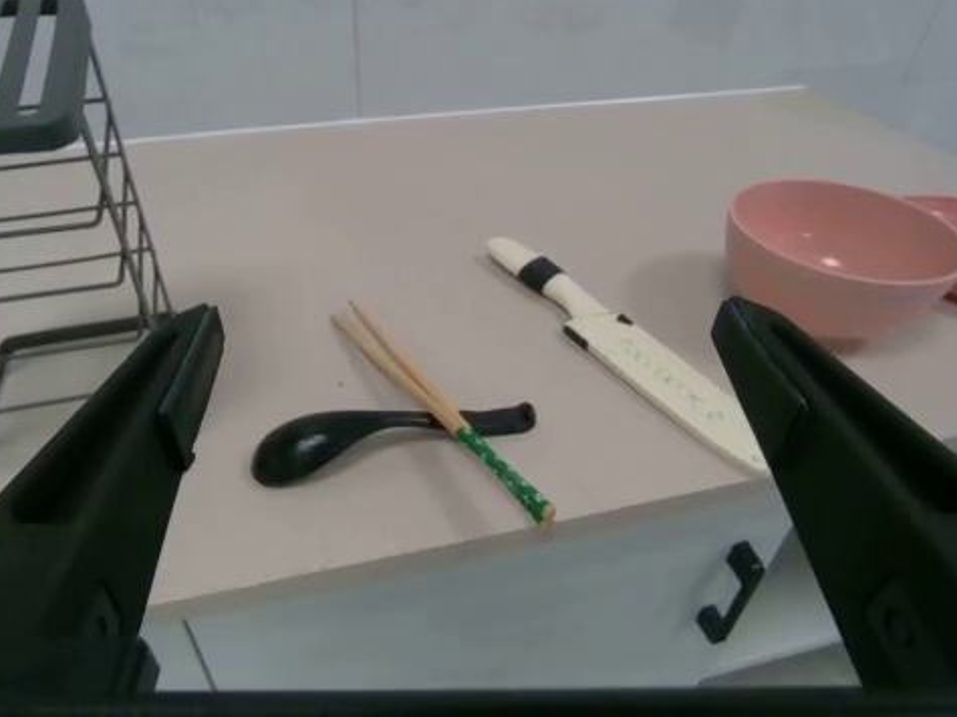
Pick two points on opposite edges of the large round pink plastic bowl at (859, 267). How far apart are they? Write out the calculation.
Actual span: about 14.4 cm
Endpoints: (732, 204), (932, 304)
Apparent span = sqrt((932 - 732)^2 + (304 - 204)^2) = 224 px
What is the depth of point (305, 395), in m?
0.42
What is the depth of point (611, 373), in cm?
44.0
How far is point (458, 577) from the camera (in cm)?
37.7
